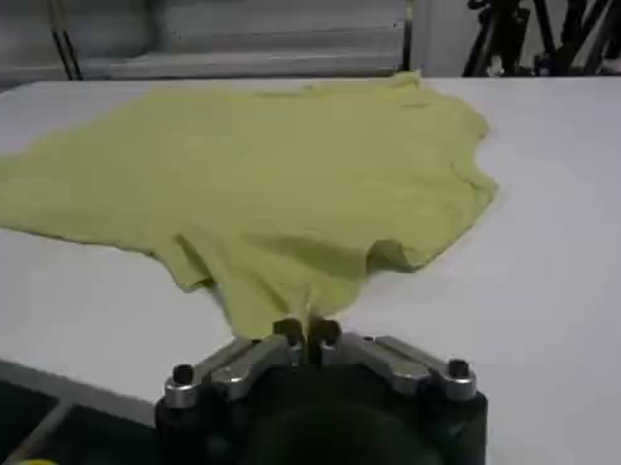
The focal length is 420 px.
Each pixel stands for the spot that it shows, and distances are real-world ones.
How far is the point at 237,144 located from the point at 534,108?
339 millimetres

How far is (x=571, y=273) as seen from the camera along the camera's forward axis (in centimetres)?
24.7

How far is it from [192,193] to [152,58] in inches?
45.44

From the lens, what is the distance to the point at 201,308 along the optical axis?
24.5 centimetres

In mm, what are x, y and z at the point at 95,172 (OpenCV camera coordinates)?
(-220, -61, 421)

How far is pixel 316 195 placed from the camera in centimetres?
33.9

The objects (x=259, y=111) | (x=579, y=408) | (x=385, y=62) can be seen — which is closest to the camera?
(x=579, y=408)

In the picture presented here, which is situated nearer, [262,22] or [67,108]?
[67,108]

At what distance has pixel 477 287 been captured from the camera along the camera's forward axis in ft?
0.797

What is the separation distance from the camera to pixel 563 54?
41.85 inches

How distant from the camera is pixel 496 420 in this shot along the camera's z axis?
173 millimetres

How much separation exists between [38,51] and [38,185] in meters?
1.566

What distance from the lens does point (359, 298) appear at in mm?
242

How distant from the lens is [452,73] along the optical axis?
1444mm

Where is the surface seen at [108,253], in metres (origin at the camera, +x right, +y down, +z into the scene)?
(-0.149, 0.015, 0.302)

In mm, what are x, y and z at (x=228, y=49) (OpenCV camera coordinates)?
(-254, -561, 1287)

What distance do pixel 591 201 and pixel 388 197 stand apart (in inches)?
5.74

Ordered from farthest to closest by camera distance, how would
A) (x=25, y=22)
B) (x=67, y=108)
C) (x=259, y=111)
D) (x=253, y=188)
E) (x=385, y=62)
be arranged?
(x=25, y=22) > (x=385, y=62) > (x=67, y=108) > (x=259, y=111) > (x=253, y=188)

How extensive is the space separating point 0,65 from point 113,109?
1.259m

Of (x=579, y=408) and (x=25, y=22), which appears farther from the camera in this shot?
(x=25, y=22)

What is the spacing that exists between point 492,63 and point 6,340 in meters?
1.176

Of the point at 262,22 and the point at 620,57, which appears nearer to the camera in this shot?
the point at 620,57

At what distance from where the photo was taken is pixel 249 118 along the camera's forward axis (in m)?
0.521
